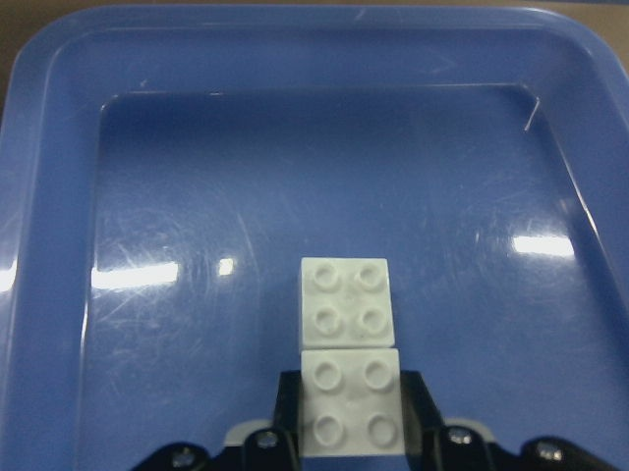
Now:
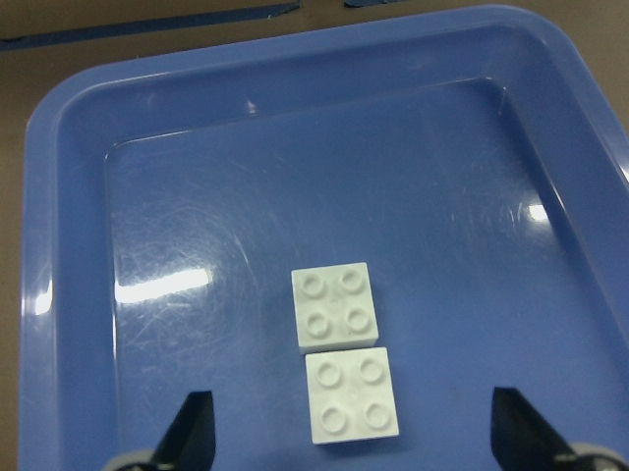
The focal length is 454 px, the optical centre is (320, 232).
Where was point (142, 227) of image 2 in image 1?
[133, 190]
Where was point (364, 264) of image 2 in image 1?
[384, 261]
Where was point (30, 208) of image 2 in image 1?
[7, 147]
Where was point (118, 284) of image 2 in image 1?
[97, 250]
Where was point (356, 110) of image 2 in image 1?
[383, 98]
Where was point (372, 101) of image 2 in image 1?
[401, 92]
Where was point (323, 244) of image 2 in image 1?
[336, 236]
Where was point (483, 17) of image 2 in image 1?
[529, 19]
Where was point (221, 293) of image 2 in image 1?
[216, 275]
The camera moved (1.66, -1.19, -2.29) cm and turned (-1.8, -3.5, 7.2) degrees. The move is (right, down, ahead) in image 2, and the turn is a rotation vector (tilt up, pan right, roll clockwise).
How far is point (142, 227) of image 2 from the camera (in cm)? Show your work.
In image 1: (133, 190)
Lens distortion: small
Without the rotation = (133, 190) rotated by (1.8, 3.5, -7.2) degrees = (160, 198)
Disparity in y = 198 - 227 = -29 px
Pixels from centre = 198 - 232 = -34 px
Depth = (focal length × move down - pixels from centre × move ahead) / disparity = (454 × (-1.19) - (-34) × (-2.29)) / (-29) = (-540.26 - 77.86) / (-29) = -618.12 / (-29) = 21.3 cm
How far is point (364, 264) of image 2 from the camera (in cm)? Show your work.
In image 1: (384, 261)
Lens distortion: small
Without the rotation = (384, 261) rotated by (1.8, 3.5, -7.2) degrees = (415, 237)
Disparity in x = 415 - 364 = 51 px
Pixels from centre = 415 - 320 = 95 px
Depth = (focal length × move right - pixels from centre × move ahead) / disparity = (454 × 1.66 - 95 × (-2.29)) / 51 = (753.64 - (-217.55)) / 51 = 971.19 / 51 = 19.0 cm
